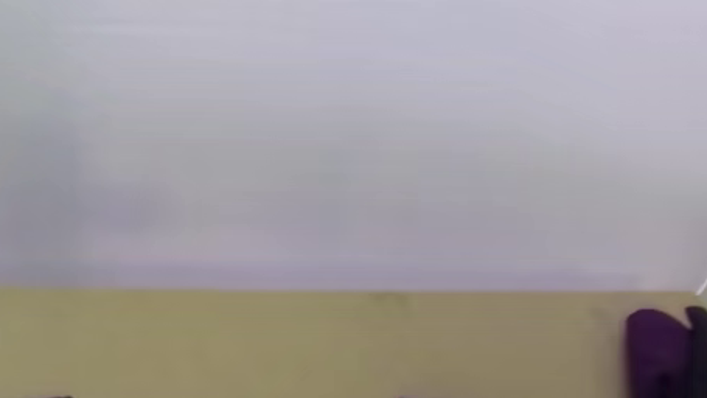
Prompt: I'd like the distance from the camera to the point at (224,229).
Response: Estimated at 61.7 centimetres.

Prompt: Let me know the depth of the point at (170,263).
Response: Its depth is about 62.3 centimetres.

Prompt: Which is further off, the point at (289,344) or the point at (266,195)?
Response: The point at (266,195) is farther.

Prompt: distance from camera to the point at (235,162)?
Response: Approximately 57.2 centimetres.

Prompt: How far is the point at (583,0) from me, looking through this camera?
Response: Depth: 57.4 centimetres.

